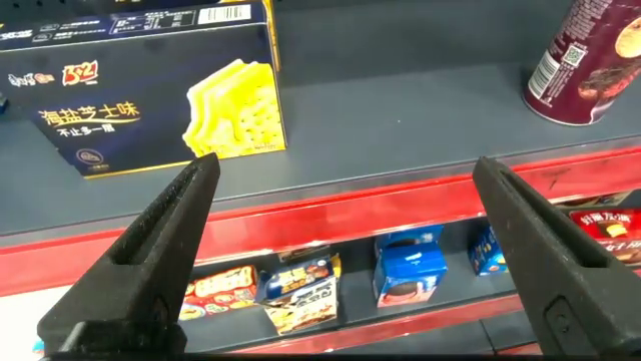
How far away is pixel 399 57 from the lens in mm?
335

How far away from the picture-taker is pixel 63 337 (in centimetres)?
6.3

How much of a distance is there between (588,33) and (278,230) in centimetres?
26.0

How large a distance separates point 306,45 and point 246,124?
6.01 inches

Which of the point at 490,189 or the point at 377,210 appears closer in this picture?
the point at 490,189

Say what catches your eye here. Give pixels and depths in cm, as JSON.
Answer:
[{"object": "standing can", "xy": [591, 60], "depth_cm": 23.2}, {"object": "dark blue cracker box", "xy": [149, 90], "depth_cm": 21.0}]

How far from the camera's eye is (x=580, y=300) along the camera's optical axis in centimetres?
7.4

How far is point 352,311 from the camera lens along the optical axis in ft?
1.851

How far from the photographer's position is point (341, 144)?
268 mm

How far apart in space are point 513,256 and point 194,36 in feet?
0.632

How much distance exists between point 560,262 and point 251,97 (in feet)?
0.640

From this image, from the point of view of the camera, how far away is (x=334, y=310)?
1.704 feet

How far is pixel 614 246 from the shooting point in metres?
0.457

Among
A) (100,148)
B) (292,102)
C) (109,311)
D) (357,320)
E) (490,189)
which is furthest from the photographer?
(357,320)

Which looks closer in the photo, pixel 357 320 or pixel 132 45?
pixel 132 45

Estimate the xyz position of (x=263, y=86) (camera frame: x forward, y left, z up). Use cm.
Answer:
(21.9, 3.8, 6.6)

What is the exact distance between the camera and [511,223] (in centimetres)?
10.0

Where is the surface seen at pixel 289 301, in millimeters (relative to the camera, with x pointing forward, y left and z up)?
(450, 41, -160)
